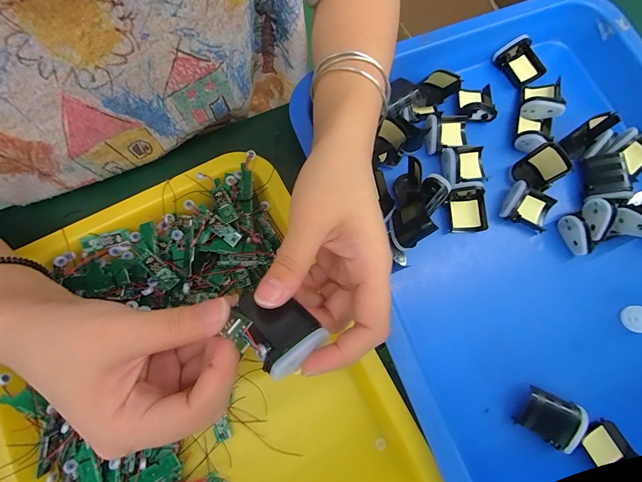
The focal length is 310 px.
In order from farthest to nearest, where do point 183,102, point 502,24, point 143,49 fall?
point 502,24
point 183,102
point 143,49

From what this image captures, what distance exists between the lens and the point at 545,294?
10.83 inches

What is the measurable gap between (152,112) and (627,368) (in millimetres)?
435

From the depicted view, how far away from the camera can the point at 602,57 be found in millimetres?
317

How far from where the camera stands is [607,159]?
0.29 metres

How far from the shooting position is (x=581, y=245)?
0.897 ft

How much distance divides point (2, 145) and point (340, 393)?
0.29m

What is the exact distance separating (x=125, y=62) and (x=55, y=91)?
4.3 centimetres

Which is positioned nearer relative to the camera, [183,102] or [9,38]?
[9,38]

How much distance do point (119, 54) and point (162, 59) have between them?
2.4 cm

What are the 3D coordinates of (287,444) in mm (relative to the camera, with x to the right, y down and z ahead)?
(-26, 157, 241)

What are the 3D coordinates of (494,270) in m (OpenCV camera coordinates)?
(0.154, 0.027, 0.280)

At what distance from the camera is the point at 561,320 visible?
0.27 meters

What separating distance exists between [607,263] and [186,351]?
361 millimetres

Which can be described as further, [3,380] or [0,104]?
[3,380]

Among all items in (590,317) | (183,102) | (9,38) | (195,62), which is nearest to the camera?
(9,38)

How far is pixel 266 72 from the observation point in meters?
0.31

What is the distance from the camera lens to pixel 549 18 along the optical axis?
0.32 metres

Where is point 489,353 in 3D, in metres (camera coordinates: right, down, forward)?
(0.141, 0.094, 0.262)

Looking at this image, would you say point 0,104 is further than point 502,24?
No

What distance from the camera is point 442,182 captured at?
0.848 feet

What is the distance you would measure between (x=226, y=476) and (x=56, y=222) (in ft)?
0.83

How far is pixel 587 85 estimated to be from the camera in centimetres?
33.0
